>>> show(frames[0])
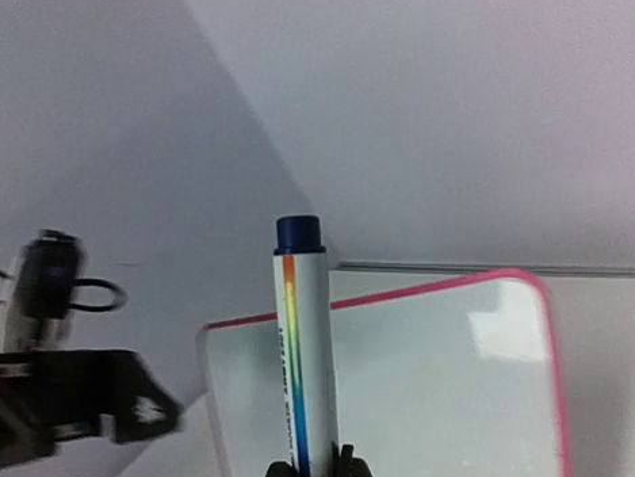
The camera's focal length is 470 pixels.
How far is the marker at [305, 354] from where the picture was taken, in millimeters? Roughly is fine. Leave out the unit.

89

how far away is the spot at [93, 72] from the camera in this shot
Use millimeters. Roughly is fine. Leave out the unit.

782

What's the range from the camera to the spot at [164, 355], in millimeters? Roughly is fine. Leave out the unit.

853

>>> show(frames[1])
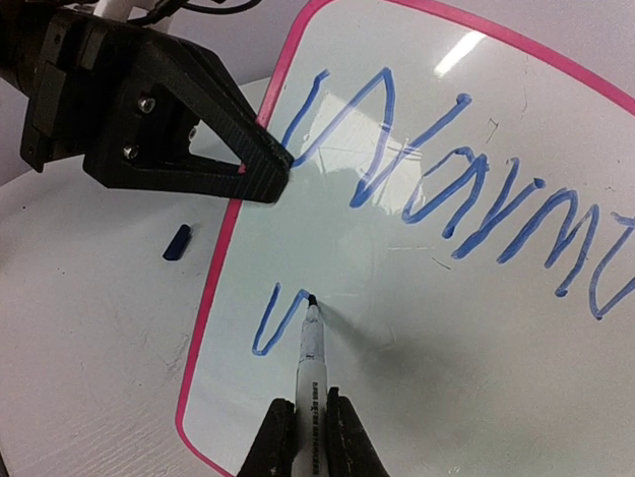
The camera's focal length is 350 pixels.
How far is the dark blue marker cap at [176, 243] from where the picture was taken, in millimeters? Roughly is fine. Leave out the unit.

333

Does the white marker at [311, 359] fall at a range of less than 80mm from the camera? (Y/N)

N

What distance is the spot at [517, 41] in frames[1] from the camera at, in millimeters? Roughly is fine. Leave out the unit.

95

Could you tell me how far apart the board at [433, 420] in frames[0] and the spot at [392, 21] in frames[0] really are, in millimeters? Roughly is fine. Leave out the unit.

498

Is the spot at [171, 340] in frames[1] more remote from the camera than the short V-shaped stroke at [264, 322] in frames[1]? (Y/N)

Y

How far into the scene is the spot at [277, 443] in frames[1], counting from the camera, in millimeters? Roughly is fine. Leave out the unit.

70

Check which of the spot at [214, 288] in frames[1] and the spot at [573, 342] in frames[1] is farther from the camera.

spot at [214, 288] in frames[1]

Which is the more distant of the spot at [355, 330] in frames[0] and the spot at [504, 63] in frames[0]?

spot at [504, 63] in frames[0]

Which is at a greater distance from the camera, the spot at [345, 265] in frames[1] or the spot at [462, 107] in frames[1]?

spot at [345, 265] in frames[1]

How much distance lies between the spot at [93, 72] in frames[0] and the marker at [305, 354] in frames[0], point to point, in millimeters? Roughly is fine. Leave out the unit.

880

